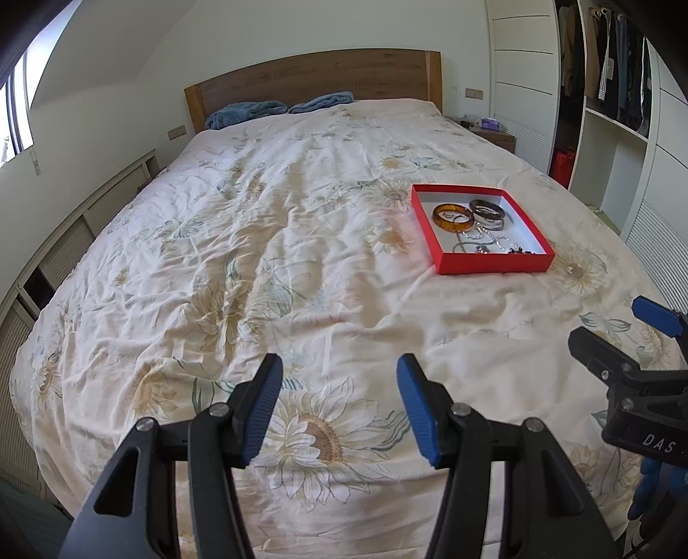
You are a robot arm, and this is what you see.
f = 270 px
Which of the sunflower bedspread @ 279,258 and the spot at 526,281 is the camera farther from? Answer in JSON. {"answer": "sunflower bedspread @ 279,258"}
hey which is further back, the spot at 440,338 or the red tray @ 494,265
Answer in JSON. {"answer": "red tray @ 494,265"}
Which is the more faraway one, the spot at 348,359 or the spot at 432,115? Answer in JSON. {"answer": "spot at 432,115"}
